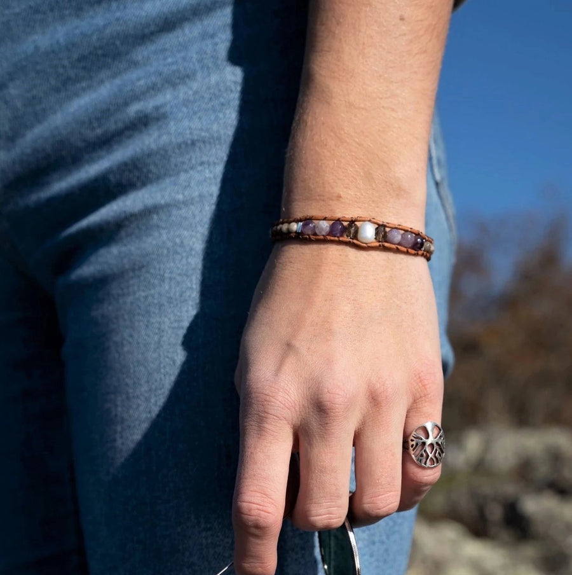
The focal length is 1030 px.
- Depth of the beaded bracelet @ (355, 233) from the viewer?
- 40.2 cm
- From this vantage point, how far off is the silver ring @ (426, 444)?
- 39.7 cm
- Tell which is farther away: the surface at (354, 44) or the surface at (9, 236).
- The surface at (9, 236)
- Let me know the depth of the surface at (201, 109).
- 44.5 cm
- does the surface at (277, 88) sit further than 80 cm away from the lens
True or false?
- False
- Kindly provide the distance between the beaded bracelet @ (355, 233) and the silver ring @ (426, 444).
- 8.6 cm
